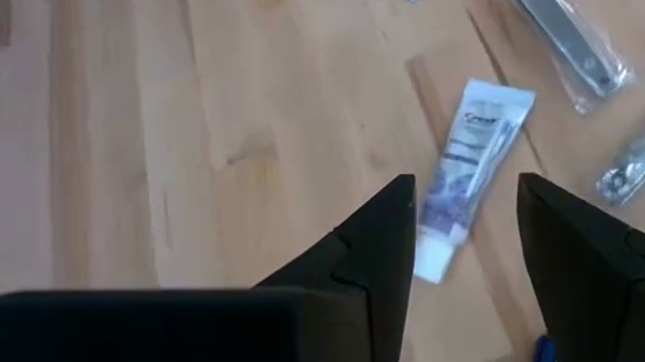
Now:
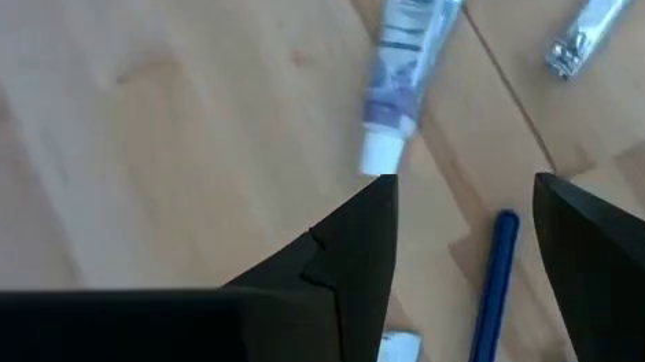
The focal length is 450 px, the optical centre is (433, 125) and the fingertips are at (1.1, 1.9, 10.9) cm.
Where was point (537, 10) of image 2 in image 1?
[593, 137]
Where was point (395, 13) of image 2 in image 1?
[461, 129]
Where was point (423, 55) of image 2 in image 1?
[480, 169]
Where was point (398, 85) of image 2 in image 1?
[454, 194]
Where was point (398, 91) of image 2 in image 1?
[453, 199]
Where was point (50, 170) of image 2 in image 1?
[161, 232]
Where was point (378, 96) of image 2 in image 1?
[434, 202]
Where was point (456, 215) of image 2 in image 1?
[498, 334]
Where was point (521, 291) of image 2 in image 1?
out of view
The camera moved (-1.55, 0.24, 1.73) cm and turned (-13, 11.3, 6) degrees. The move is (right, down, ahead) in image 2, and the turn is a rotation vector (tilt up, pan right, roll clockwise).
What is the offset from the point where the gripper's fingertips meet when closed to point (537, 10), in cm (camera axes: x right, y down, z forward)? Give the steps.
Match in image 1: (593, 137)
Lens distortion: small
Without the rotation = (593, 137) rotated by (13, -11.3, -6) degrees = (496, 23)
Disparity in x = 496 - 537 = -41 px
Pixels from centre = 496 - 433 = 63 px
Depth = (focal length * move right - pixels from centre * move ahead) / disparity = (450 * (-1.55) - 63 * 1.73) / (-41) = (-697.5 - 108.99) / (-41) = -806.49 / (-41) = 19.7 cm
Right of the camera = (x - centre x) * depth / focal length = (537 - 433) * 19.7 / 450 = 4.6 cm
Down from the camera = (y - centre y) * depth / focal length = (10 - 125) * 19.7 / 450 = -5.0 cm
Offset = (right, down, depth) - fingertips = (4.6, -5.0, 19.7) - (1.1, 1.9, 10.9) = (3.5, -6.9, 8.8) cm
Between the fingers? no
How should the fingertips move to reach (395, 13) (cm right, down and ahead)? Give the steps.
Match in image 1: (461, 129)
Lens distortion: small
Without the rotation = (461, 129) rotated by (13, -11.3, -6) degrees = (366, 27)
Disparity in x = 366 - 395 = -29 px
Pixels from centre = 366 - 433 = -67 px
Depth = (focal length * move right - pixels from centre * move ahead) / disparity = (450 * (-1.55) - (-67) * 1.73) / (-29) = (-697.5 - (-115.91)) / (-29) = -581.59 / (-29) = 20.1 cm
Right of the camera = (x - centre x) * depth / focal length = (395 - 433) * 20.1 / 450 = -1.7 cm
Down from the camera = (y - centre y) * depth / focal length = (13 - 125) * 20.1 / 450 = -5.0 cm
Offset = (right, down, depth) - fingertips = (-1.7, -5.0, 20.1) - (1.1, 1.9, 10.9) = (-2.8, -6.9, 9.2) cm
Between the fingers? no
